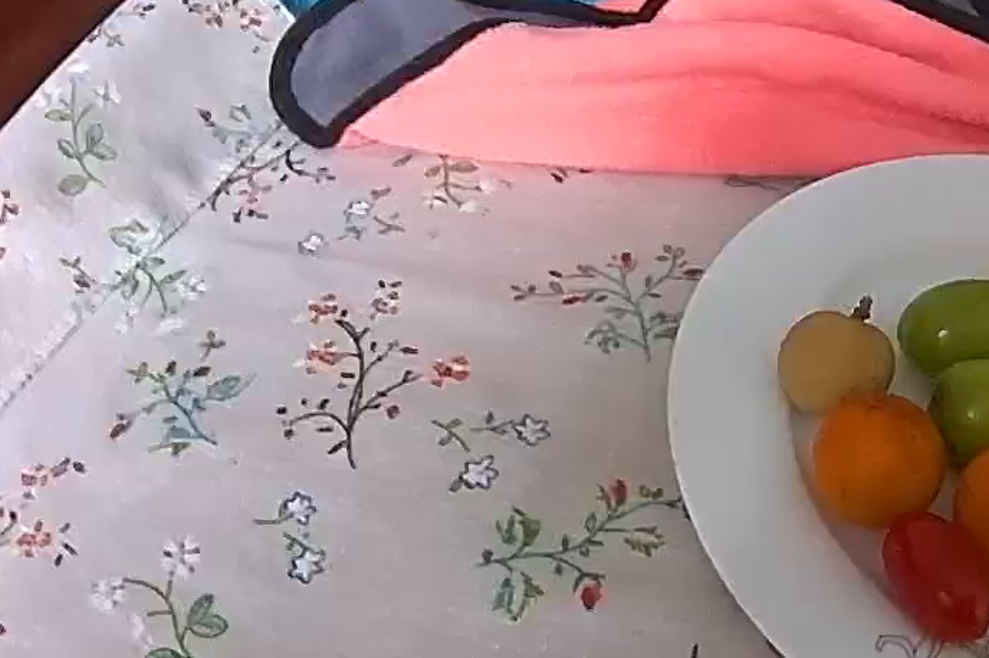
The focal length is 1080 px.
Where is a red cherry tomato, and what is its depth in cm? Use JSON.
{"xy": [937, 572], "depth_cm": 22.5}
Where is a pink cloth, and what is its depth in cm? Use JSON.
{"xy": [771, 66], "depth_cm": 32.3}
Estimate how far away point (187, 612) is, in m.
0.24
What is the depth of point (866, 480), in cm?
23.6
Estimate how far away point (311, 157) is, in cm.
34.5
